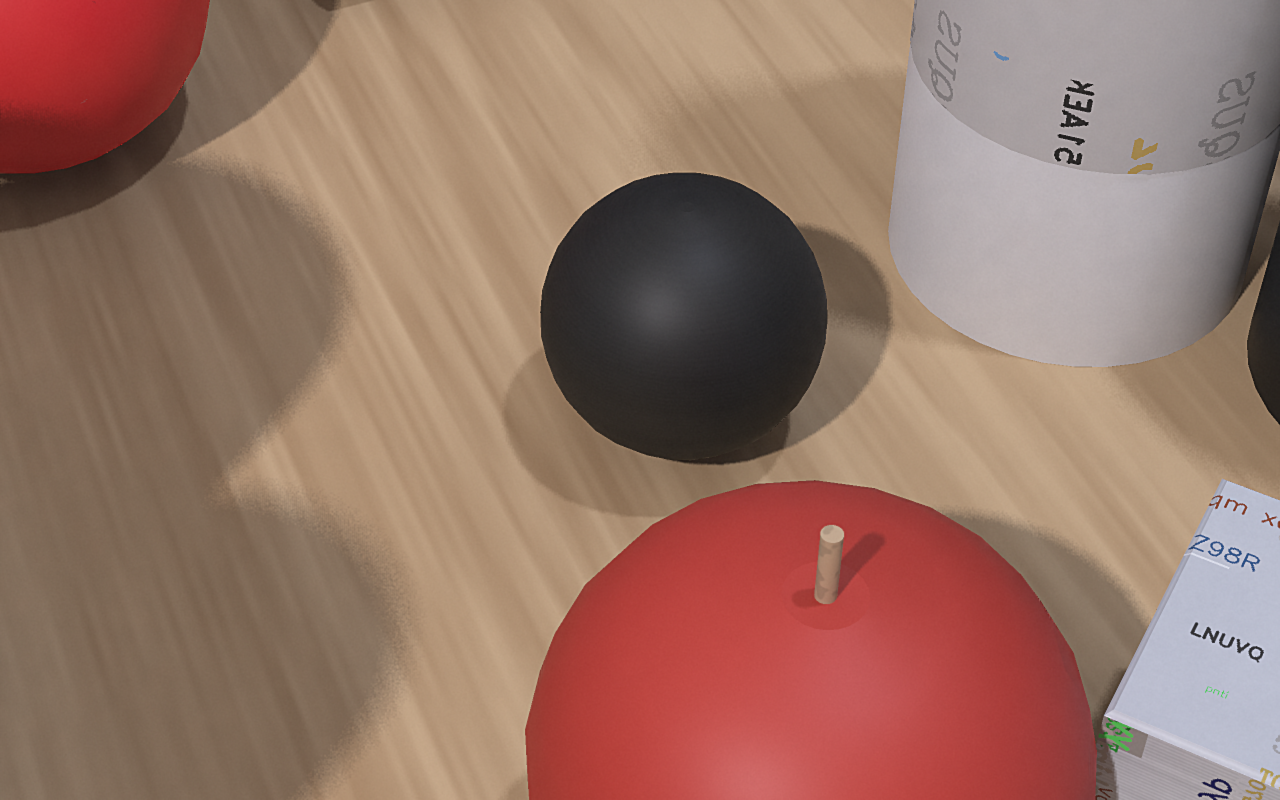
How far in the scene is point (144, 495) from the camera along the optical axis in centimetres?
33.2

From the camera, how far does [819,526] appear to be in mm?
248

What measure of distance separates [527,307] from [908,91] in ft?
0.23

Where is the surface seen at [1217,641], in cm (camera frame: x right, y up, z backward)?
(6.9, -2.9, -26.3)

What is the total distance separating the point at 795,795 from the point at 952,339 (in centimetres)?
14.2

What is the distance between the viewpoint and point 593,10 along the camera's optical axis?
419 millimetres

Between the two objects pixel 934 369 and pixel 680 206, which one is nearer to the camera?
pixel 680 206

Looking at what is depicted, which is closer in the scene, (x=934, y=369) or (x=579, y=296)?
(x=579, y=296)

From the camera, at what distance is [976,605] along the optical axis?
0.798 ft

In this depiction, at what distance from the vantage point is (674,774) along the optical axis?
0.766 feet

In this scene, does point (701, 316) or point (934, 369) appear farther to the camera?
point (934, 369)

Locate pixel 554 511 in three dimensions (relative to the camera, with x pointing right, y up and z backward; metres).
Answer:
(-0.013, -0.017, -0.330)

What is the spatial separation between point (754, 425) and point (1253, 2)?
0.09m

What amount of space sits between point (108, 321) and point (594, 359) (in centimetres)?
9.2

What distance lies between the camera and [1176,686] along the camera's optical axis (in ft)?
0.85

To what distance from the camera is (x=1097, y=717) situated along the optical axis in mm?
305

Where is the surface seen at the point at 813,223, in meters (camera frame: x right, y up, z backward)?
(0.030, 0.030, -0.377)

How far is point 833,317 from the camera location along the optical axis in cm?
36.0

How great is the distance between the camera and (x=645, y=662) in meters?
0.24

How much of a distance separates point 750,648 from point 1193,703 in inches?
2.25

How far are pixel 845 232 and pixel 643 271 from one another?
75 millimetres
